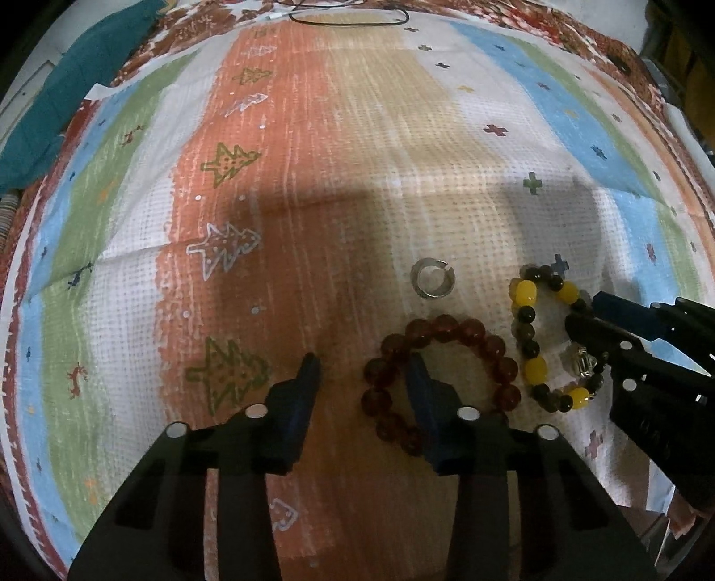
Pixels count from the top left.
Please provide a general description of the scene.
A multicoloured striped cloth decorated with small tree outlines, crosses and other motifs covers the surface. A dark red bead bracelet, a small metal ring and a bracelet of yellow and black beads lie on it. Black mechanical gripper parts are visible at the bottom and at the right.

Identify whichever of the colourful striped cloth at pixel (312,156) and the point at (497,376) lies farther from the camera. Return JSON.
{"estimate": "colourful striped cloth at pixel (312,156)"}

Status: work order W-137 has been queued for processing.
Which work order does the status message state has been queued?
The work order that has been queued is W-137.

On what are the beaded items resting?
The beaded items are resting on a striped cloth.

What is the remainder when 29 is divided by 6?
The remainder is 5.

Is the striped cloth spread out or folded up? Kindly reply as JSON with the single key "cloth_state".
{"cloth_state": "spread out"}

